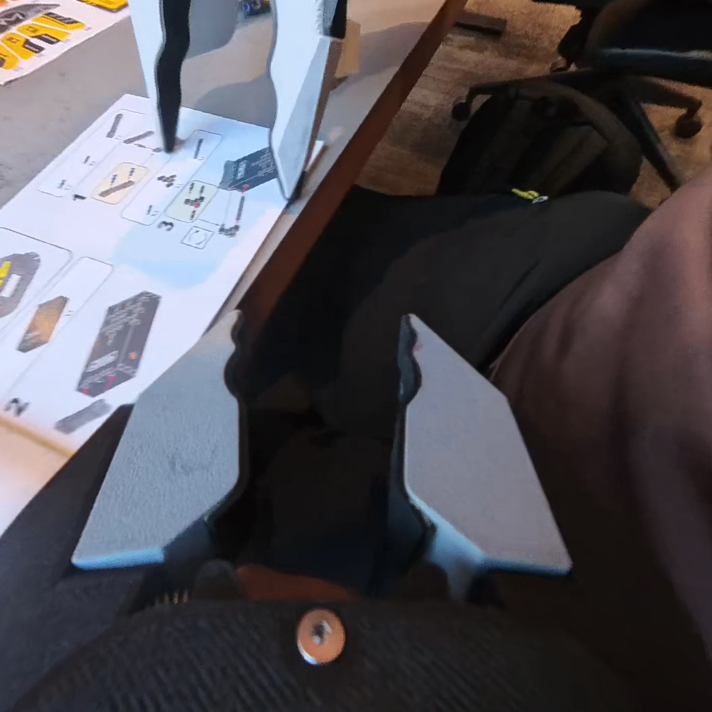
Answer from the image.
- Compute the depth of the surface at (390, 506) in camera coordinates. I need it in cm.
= 7.9
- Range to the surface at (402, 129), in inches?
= 50.4
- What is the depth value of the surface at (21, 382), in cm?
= 14.3
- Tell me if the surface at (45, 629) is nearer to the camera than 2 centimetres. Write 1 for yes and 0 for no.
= 0
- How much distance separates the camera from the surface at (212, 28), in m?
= 0.193
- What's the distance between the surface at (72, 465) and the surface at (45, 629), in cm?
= 3.0
